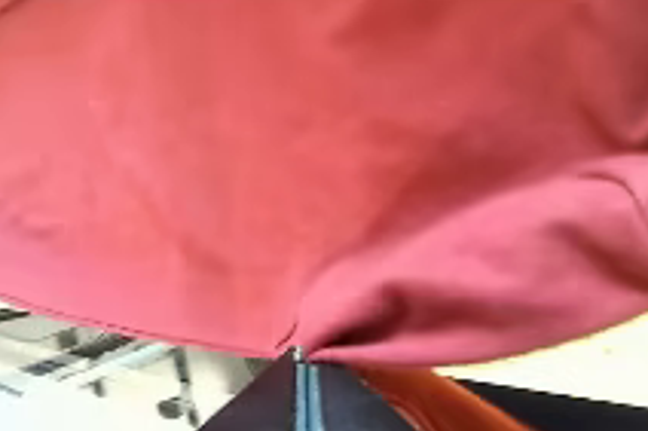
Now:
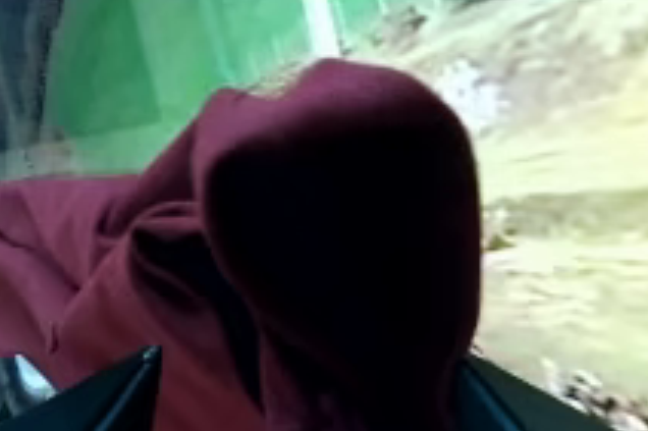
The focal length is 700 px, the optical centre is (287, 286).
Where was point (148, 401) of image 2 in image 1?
on the gripper
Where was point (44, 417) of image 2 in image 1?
on the gripper
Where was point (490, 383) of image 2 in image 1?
on the gripper
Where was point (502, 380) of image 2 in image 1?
on the gripper
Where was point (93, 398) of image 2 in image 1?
on the gripper
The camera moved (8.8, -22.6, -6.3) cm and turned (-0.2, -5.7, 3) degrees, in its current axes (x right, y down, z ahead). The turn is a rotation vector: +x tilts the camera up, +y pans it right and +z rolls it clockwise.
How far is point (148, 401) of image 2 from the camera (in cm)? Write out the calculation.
Match in image 1: it moves with the camera, so can't triangulate
Depth ≈ 15.5 cm
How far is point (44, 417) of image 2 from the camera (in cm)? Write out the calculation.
Match in image 1: it moves with the camera, so can't triangulate
Depth ≈ 12.4 cm
